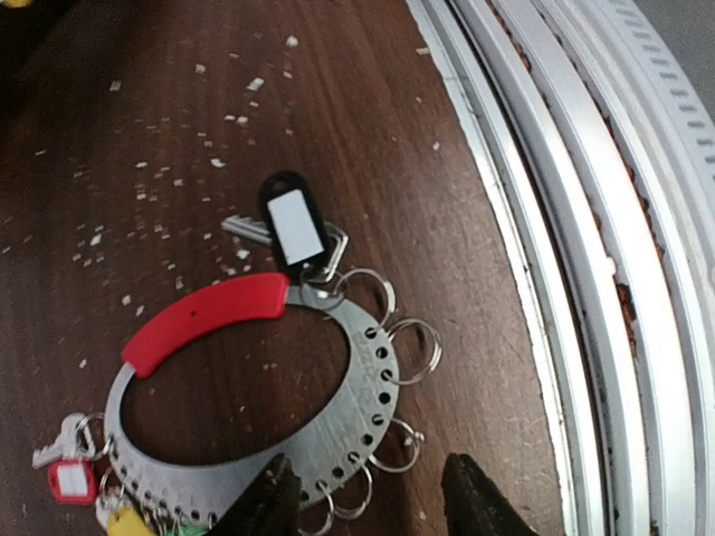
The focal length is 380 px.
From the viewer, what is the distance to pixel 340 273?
0.468ft

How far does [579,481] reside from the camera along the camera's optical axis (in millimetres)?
120

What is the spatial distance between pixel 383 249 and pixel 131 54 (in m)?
0.213

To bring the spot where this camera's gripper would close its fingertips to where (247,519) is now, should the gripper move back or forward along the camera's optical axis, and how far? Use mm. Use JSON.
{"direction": "back", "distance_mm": 32}

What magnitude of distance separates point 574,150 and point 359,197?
0.102 m

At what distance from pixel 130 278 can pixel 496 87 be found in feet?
0.640

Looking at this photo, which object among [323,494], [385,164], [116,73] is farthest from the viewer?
[116,73]

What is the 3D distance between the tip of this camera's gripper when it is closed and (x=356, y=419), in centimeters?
3.4

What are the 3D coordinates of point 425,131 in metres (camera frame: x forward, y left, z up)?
(0.153, -0.024, 0.064)

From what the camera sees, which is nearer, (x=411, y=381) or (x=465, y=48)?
(x=411, y=381)

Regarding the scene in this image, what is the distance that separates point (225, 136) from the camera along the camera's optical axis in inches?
6.27

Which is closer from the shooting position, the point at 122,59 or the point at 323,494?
the point at 323,494

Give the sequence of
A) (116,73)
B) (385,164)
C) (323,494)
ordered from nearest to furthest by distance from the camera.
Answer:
(323,494), (385,164), (116,73)

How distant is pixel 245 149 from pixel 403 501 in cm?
16.2

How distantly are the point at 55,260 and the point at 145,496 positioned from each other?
0.130m

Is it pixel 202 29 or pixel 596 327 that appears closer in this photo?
pixel 596 327

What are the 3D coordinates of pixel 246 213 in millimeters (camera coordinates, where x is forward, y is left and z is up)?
(150, 51, 27)

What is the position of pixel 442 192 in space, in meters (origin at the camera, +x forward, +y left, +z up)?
(0.147, -0.030, 0.035)

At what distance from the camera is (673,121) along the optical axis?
145mm

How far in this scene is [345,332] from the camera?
13.9 cm

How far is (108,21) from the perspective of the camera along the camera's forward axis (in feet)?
0.636

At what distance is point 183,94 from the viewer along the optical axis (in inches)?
6.60

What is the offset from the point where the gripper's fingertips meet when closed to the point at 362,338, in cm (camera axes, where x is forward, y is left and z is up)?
(4.1, 0.3, 3.1)

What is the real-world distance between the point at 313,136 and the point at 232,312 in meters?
0.082

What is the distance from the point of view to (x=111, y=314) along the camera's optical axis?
146mm

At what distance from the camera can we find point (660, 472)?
0.116m

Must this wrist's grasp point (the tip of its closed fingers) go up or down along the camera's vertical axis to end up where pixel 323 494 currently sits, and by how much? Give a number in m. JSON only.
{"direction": "down", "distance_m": 0.024}
